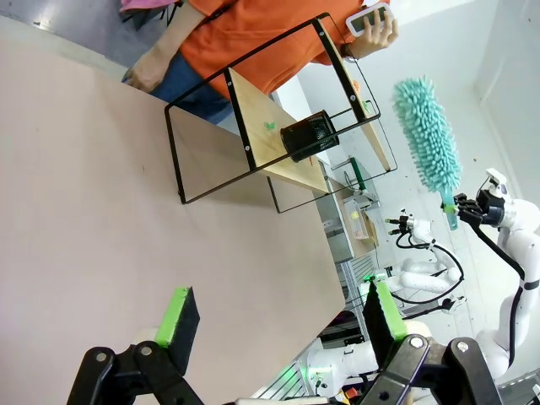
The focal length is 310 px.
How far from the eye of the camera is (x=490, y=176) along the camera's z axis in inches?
26.28

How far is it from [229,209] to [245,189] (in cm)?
11.1

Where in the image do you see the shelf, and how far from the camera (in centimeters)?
(278, 126), 62.8 centimeters

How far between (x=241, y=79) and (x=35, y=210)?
16.33 inches

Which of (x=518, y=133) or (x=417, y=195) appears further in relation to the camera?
(x=417, y=195)

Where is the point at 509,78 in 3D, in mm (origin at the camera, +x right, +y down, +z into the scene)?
(2234, -1196, 2037)

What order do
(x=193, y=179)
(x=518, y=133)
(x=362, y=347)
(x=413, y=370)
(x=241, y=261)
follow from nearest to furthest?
(x=413, y=370)
(x=193, y=179)
(x=241, y=261)
(x=362, y=347)
(x=518, y=133)

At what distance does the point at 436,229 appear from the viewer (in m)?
3.16

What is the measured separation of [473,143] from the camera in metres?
2.94

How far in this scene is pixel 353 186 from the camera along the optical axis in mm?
2288

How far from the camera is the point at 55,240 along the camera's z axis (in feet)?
0.97

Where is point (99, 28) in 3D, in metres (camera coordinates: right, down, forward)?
(-1.102, -1.153, 1.515)

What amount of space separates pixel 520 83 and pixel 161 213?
3.00 m

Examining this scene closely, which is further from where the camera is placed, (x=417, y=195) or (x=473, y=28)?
(x=417, y=195)

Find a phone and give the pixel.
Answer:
(371, 17)

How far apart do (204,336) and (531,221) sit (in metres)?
0.86

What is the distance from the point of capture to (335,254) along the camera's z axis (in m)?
2.06

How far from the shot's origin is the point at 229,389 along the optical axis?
0.45 meters

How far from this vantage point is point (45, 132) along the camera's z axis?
317mm
